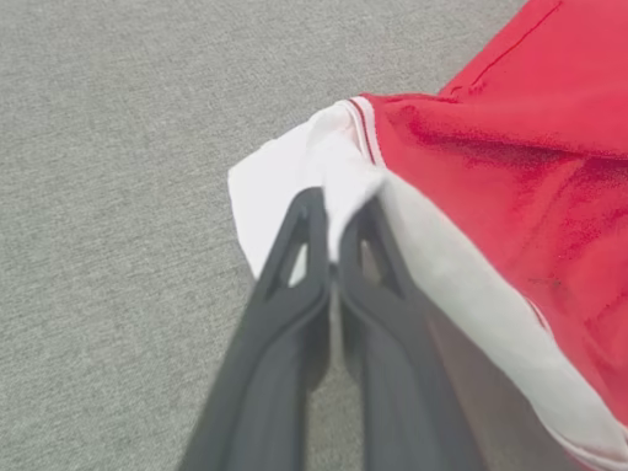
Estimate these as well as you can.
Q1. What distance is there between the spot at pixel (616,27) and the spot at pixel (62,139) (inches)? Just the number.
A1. 12.1

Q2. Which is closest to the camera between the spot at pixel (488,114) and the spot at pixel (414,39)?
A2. spot at pixel (488,114)

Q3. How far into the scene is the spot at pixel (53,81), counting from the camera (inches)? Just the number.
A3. 11.8

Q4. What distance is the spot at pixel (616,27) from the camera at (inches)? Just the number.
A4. 13.0

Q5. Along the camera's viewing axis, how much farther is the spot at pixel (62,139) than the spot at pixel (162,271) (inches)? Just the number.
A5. 1.5

